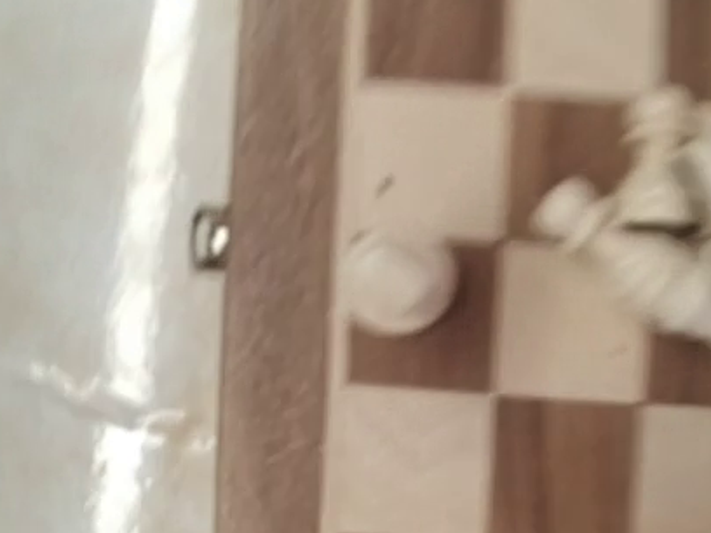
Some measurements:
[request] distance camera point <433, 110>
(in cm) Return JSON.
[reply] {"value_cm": 17.7}
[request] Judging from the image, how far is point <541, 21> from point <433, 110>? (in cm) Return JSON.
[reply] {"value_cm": 2.9}
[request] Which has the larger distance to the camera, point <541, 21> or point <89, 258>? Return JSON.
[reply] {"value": "point <89, 258>"}
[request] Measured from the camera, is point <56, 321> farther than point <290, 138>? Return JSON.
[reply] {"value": true}
